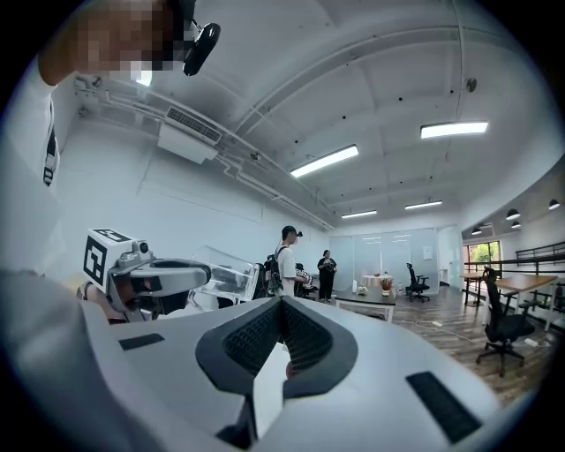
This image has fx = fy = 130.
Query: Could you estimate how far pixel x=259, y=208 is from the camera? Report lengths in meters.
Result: 3.27 meters
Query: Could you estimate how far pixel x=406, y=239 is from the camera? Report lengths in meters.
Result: 3.74 meters
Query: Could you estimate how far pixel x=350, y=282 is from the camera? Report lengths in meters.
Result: 4.71 meters
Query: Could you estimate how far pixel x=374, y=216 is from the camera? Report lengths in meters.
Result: 4.67 meters
